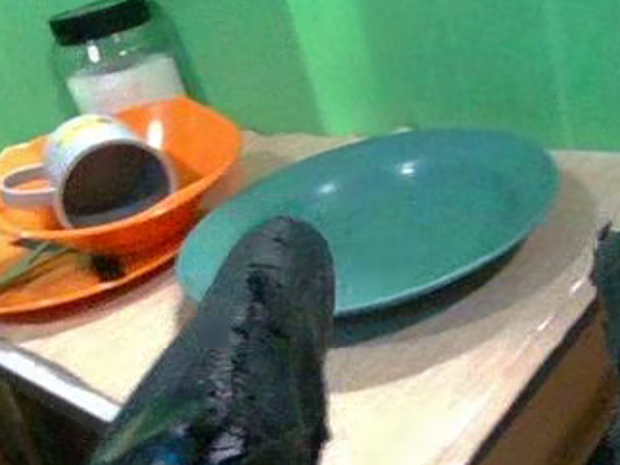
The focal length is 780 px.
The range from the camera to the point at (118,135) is 22 inches.
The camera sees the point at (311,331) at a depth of 3 inches.
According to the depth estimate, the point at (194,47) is 31 inches from the camera.
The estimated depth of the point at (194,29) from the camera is 30 inches.
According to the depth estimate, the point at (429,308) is 16 inches from the camera.
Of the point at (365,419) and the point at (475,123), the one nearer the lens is the point at (365,419).
